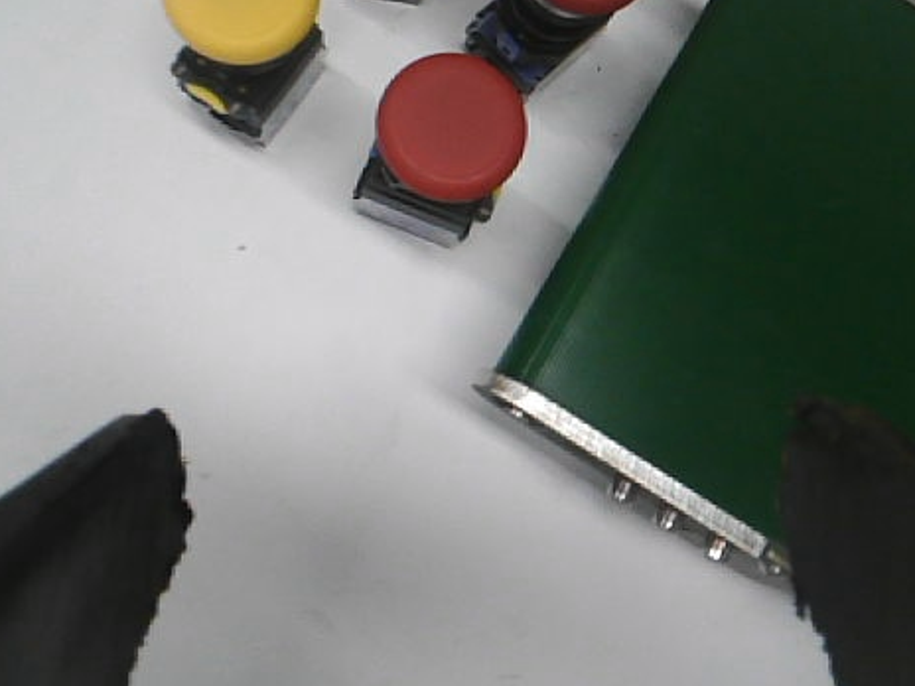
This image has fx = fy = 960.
For the red button at (452, 115), the width is 4 centimetres.
